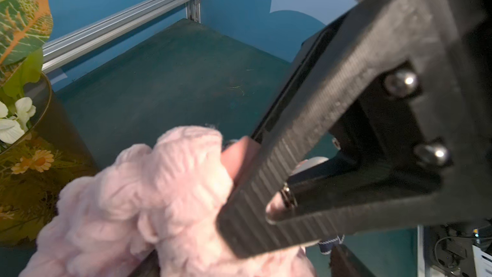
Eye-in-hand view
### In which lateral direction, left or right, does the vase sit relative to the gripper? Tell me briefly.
Horizontally, the vase is offset from the gripper to the left.

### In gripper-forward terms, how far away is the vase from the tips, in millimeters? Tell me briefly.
The approach depth from the fingertips to the vase is about 97mm.

